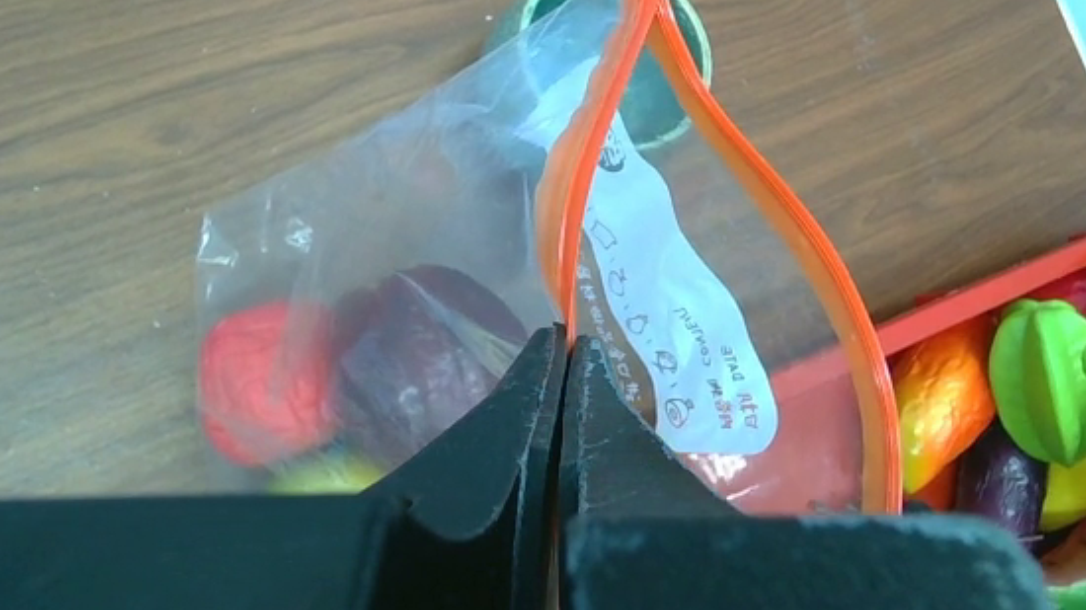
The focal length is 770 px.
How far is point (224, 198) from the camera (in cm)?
35.3
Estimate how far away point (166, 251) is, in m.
0.34
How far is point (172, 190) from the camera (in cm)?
34.6
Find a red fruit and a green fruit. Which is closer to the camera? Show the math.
Red fruit: at (265, 381), depth ≈ 29.2 cm
Green fruit: at (1045, 364), depth ≈ 38.8 cm
Comparison: 29.2 < 38.8
Answer: red fruit
